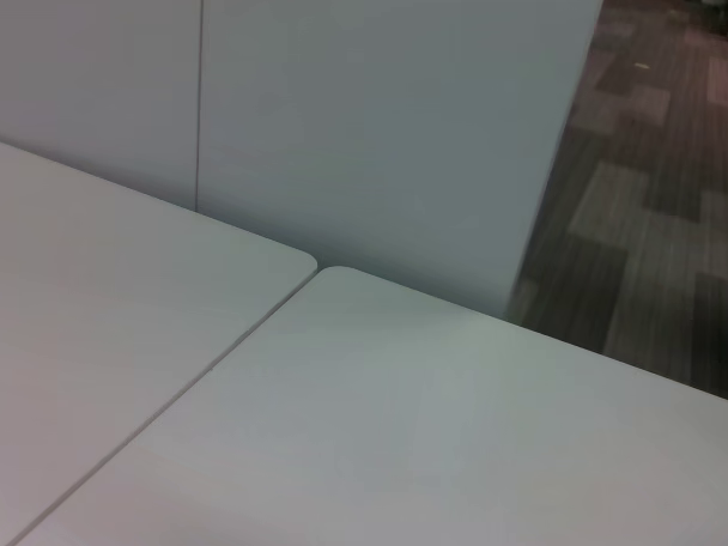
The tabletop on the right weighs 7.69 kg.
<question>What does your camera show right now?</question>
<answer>I see two bare, pale tabletops side by side against pale upright panels, with a patterned floor visible at the right.</answer>
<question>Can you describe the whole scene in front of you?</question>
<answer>Two pale, empty tabletops meet along a narrow diagonal seam, with rounded corners where they meet. Behind them stand smooth, pale upright panels with a thin vertical seam between them. To the right, past the edge of the panels, there is a dark floor with a patchwork of grey and brownish rectangles.</answer>
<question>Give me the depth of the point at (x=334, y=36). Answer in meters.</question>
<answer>0.732 m.</answer>
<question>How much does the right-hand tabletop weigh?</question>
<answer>The right-hand tabletop weighs 7.69 kg.</answer>
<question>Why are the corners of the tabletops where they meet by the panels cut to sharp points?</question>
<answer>They aren't sharp; those corners are rounded.</answer>
